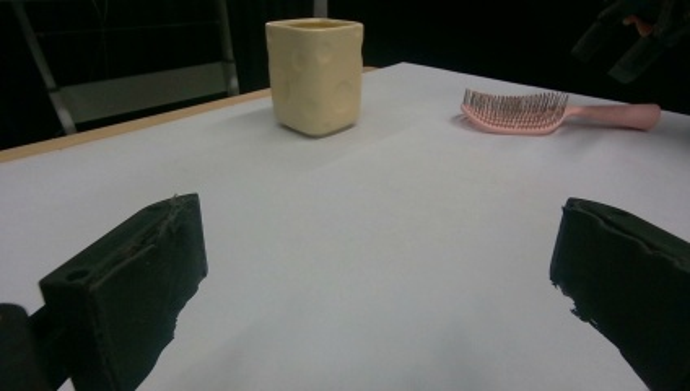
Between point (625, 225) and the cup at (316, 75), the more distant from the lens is the cup at (316, 75).
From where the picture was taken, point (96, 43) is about 146.9 cm away.
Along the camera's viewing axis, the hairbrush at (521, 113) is 41.6 cm out.
